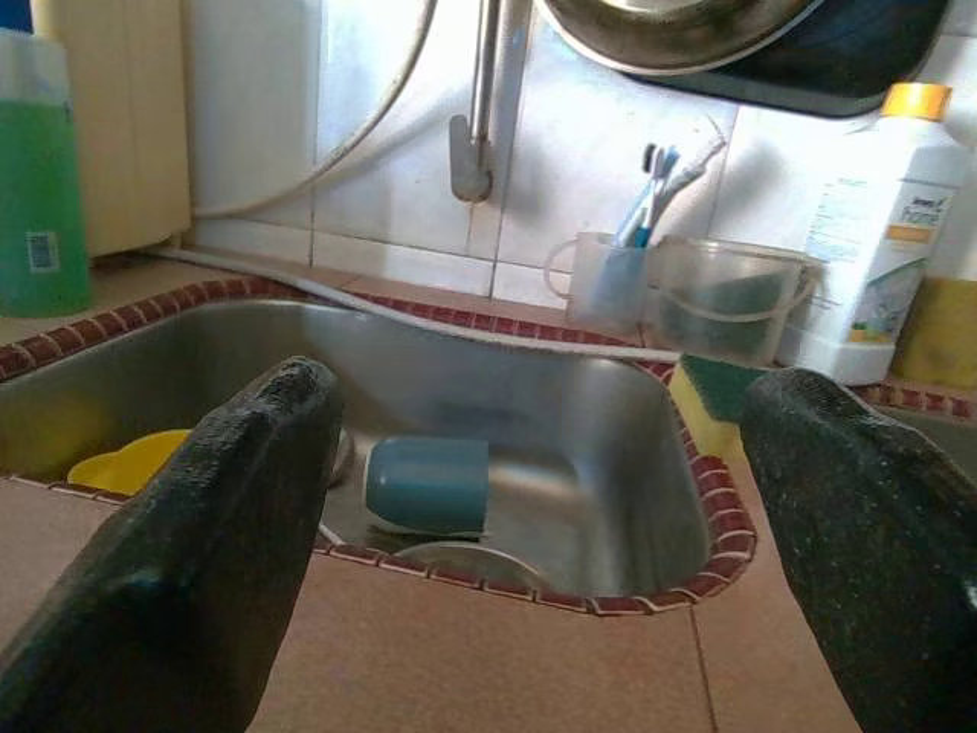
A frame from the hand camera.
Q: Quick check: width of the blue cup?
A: 9.2cm
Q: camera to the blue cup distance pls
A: 46.3cm
